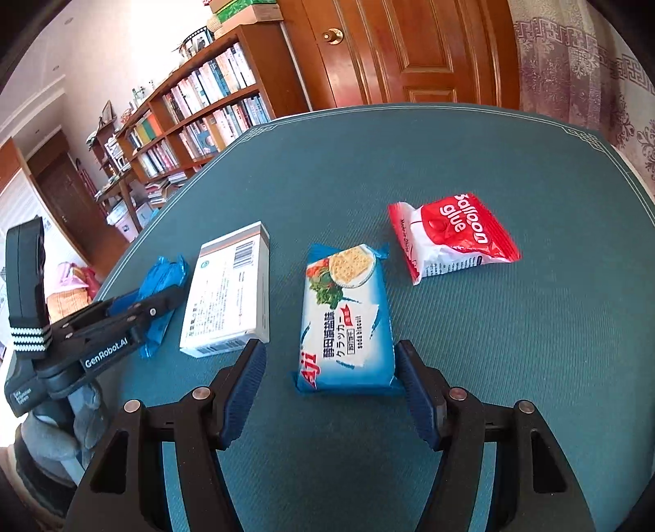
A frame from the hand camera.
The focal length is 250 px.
Prompt: I'm trying to tell which is farther from the camera, the point at (461, 371) or the point at (134, 203).
Response: The point at (134, 203).

Prompt: Which object, the point at (199, 155) or the point at (522, 138), has more distance to the camera?
Response: The point at (199, 155).

Prompt: What's the depth of the point at (154, 419) in this frame? Measure in cm. A rough figure will do. Write numbers in words.
Response: Six centimetres.

Prompt: Work out how far the point at (413, 90) is from the camera's viewpoint. Measure in cm. A rough figure will do. Write numbers in words.
Response: Sixty-eight centimetres.

Prompt: How far is the point at (413, 90) from the point at (154, 419)? Measure in cm. A rough figure will do. Write numbers in words.
Response: One hundred two centimetres.

Prompt: Let me know the depth of the point at (245, 246). Measure in cm. A rough figure will do. Write numbers in words.
Response: Eighteen centimetres.

